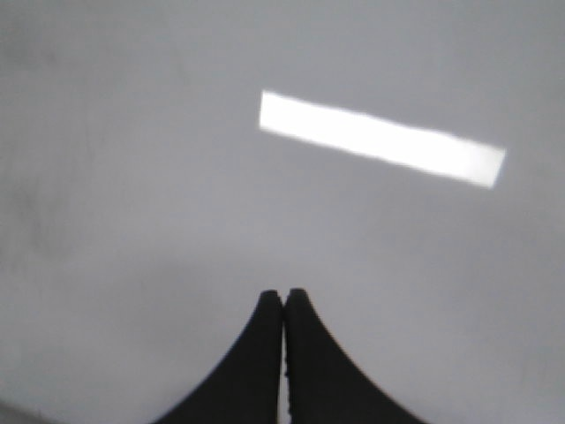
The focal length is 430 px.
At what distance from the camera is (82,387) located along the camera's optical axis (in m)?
0.180

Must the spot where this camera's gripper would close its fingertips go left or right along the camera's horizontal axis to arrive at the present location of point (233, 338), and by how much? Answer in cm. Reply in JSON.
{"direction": "left", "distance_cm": 2.3}

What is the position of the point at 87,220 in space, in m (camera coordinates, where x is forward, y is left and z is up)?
(0.194, 0.089, -0.008)

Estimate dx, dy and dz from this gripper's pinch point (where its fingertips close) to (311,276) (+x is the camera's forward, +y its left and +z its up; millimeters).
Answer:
(75, -11, -1)

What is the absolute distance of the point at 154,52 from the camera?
21.7 centimetres

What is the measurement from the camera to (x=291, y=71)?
0.218 meters

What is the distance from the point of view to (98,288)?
188 mm

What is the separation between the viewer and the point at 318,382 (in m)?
0.074

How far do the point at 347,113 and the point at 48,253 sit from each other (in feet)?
0.497

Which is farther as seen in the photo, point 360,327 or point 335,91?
point 335,91

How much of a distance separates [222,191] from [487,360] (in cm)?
13.8

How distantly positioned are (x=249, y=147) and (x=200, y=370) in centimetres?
10.1

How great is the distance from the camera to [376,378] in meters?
0.185

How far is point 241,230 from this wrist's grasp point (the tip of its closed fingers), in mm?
84

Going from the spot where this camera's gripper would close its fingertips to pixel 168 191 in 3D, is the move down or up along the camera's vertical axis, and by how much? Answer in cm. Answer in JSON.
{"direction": "up", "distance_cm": 3.7}

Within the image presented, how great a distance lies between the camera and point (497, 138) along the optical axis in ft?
0.700

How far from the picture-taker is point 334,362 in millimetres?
80

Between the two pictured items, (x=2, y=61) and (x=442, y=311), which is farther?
(x=2, y=61)

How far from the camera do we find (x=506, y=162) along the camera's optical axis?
210 millimetres

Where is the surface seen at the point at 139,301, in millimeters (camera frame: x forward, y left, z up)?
(187, 63, -43)

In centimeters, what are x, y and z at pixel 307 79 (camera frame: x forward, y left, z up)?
(21.7, -1.1, 6.2)

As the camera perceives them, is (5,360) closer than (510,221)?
Yes

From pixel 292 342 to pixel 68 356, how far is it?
0.135 meters

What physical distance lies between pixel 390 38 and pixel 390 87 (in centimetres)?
2.8

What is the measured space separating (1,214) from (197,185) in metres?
0.086
